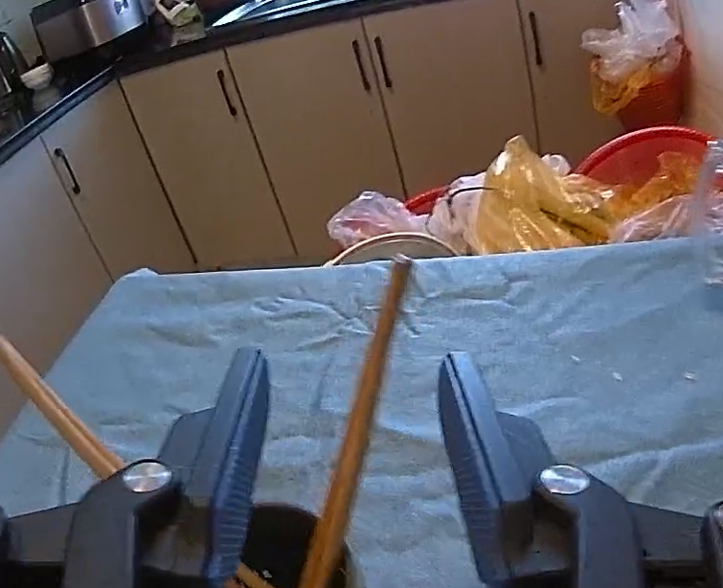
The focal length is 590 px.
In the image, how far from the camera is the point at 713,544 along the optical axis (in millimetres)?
69

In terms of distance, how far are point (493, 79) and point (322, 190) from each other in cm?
56.1

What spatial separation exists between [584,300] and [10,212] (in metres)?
1.18

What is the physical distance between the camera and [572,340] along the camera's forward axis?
1.347ft

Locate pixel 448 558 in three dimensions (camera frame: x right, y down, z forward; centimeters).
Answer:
(4.9, 15.1, 30.7)

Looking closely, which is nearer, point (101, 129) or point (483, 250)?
point (483, 250)

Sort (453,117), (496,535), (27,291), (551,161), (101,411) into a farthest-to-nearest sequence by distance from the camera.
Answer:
(453,117), (27,291), (551,161), (101,411), (496,535)

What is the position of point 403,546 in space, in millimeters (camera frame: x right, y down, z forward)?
(24, 147, 320)

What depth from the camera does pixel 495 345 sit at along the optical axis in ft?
1.40

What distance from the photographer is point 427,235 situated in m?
0.87

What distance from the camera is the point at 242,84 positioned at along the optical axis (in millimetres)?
1423

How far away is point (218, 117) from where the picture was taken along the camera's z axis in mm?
1497

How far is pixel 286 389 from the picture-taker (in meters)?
0.44

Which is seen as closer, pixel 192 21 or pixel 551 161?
pixel 551 161

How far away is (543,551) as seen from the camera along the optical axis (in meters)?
0.08

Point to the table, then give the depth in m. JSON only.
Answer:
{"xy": [553, 337], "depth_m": 0.419}

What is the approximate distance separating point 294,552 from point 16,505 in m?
0.29

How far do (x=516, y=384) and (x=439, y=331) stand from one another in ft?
0.27
